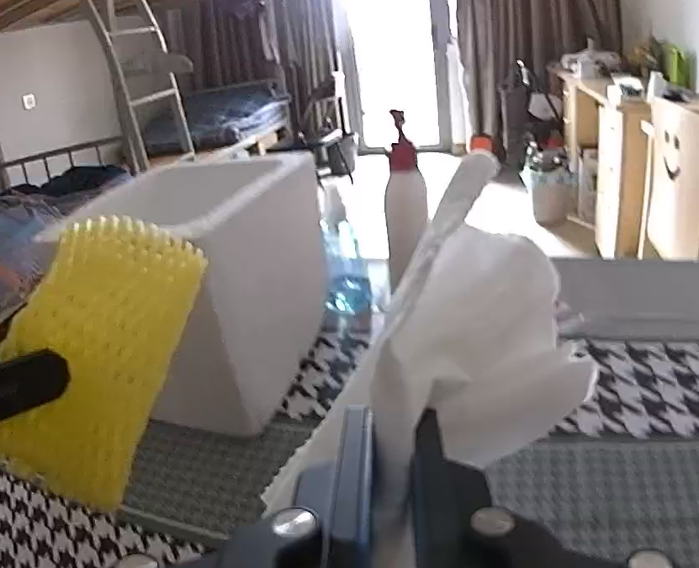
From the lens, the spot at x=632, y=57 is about 232 cm away.
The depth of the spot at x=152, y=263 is 19 cm.
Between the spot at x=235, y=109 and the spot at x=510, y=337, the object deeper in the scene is the spot at x=235, y=109.
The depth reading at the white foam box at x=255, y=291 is 35 cm.
